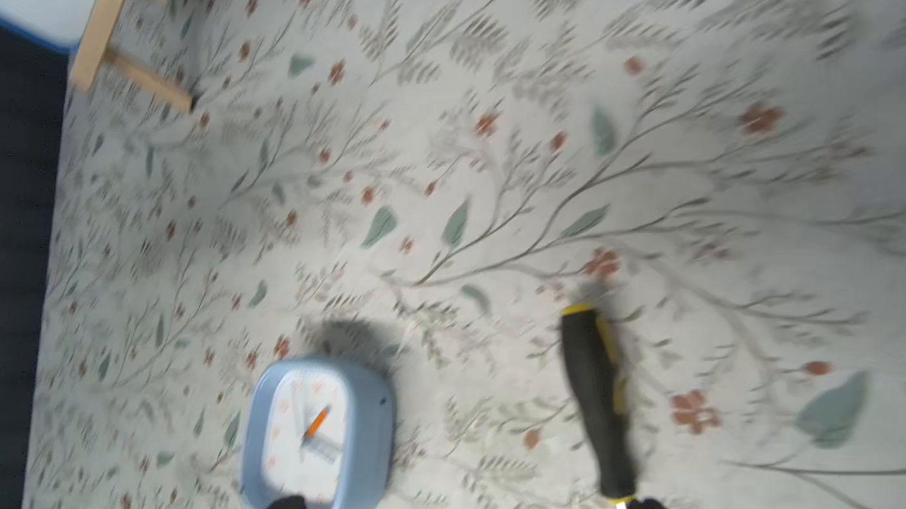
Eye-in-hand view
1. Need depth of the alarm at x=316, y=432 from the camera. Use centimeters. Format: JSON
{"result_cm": 28.4}
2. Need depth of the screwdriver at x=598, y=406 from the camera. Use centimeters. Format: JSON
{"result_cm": 19.7}
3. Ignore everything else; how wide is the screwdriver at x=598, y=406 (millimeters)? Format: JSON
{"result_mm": 21}
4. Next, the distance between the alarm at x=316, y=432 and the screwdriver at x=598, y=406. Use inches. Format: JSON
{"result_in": 7.3}
